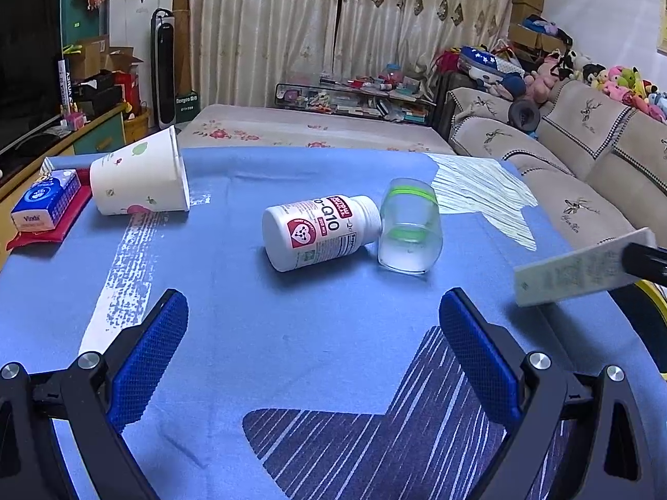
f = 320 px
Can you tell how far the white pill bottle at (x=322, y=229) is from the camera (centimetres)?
~21 cm
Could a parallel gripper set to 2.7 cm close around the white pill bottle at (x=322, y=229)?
no
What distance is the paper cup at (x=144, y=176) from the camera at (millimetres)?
~236 mm
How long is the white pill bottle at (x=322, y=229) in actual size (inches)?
~3 in
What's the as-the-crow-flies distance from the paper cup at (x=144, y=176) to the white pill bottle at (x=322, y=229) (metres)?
~0.15 m
